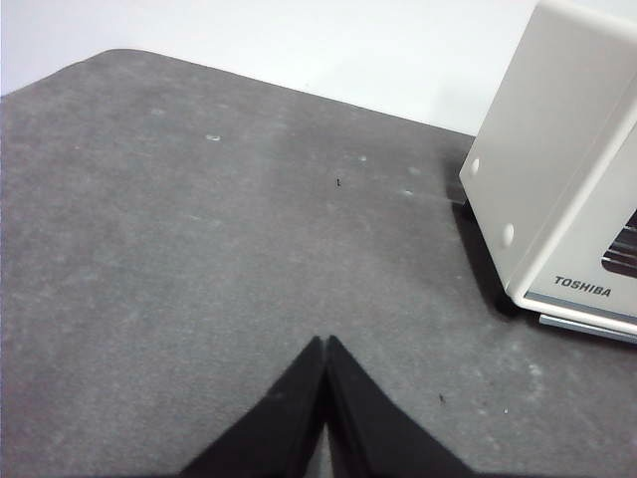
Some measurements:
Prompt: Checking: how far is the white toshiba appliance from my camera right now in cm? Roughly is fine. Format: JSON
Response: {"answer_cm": 31}

